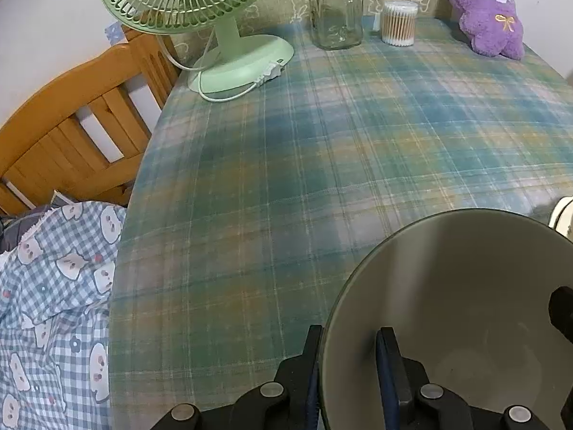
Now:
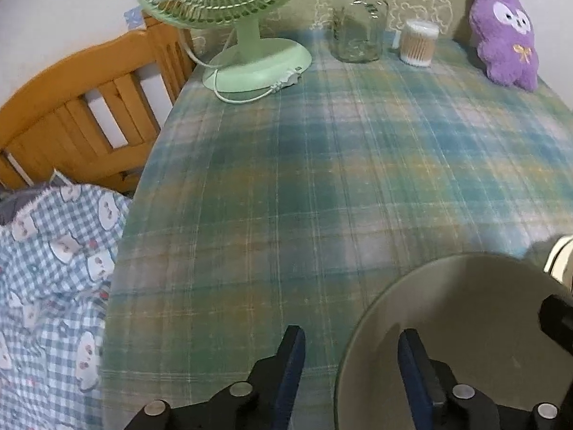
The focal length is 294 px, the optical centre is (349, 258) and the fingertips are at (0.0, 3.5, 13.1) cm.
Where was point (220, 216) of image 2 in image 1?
[213, 210]
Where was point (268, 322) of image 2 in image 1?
[264, 311]
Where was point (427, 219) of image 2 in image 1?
[420, 191]
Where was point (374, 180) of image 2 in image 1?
[362, 158]
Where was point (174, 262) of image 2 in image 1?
[170, 259]
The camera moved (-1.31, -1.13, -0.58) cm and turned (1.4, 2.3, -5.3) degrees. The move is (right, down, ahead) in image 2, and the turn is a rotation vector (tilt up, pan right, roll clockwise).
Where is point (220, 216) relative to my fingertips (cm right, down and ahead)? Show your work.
Same point in image 1: (213, 210)
Lens distortion: too large to triangulate
Estimated depth ≈ 24.3 cm
Right of the camera ≈ -11.5 cm
Down from the camera ≈ -3.8 cm
From the fingertips = (right, down, depth) − fingertips = (-11.5, -3.8, 24.3) − (0.0, 3.5, 13.1) = (-11.5, -7.3, 11.2) cm
Between the fingers? no
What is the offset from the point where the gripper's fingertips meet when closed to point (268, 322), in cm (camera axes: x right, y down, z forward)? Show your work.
Same point in image 1: (264, 311)
Lens distortion: small
Corrected for the turn = (264, 311) rotated by (-1.4, -2.3, 5.3) degrees = (246, 310)
Shift in x = 246 − 268 = -22 px
Pixels from centre = 246 − 349 = -103 px
Depth = (focal length × move right − pixels from centre × move ahead) ÷ shift = (294 × (-1.31) − (-103) × (-0.58)) ÷ (-22) = (-385.14 − 59.74) ÷ (-22) = -444.88 ÷ (-22) = 20.2 cm
Right of the camera ≈ -5.8 cm
Down from the camera ≈ 4.6 cm
From the fingertips = (right, down, depth) − fingertips = (-5.8, 4.6, 20.2) − (0.0, 3.5, 13.1) = (-5.8, 1.1, 7.1) cm
Between the fingers? no
